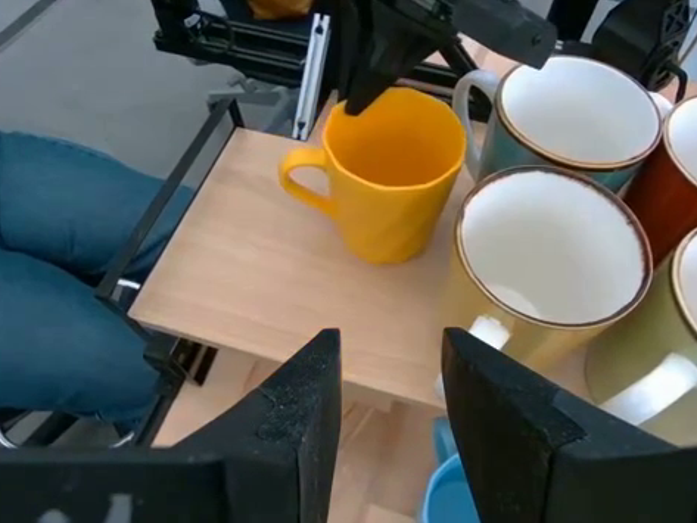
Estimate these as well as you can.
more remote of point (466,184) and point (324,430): point (466,184)
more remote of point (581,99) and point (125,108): point (125,108)
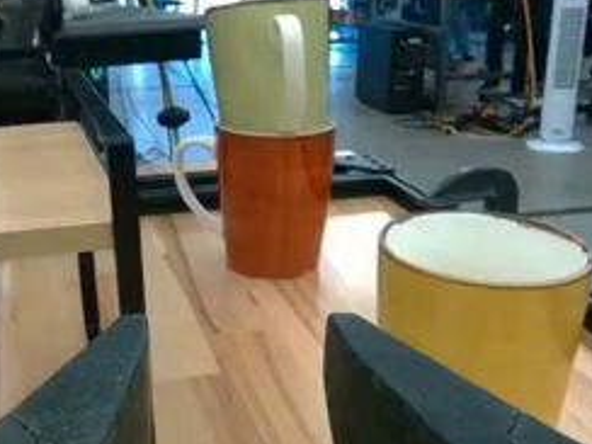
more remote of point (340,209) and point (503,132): point (503,132)
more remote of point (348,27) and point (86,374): point (348,27)
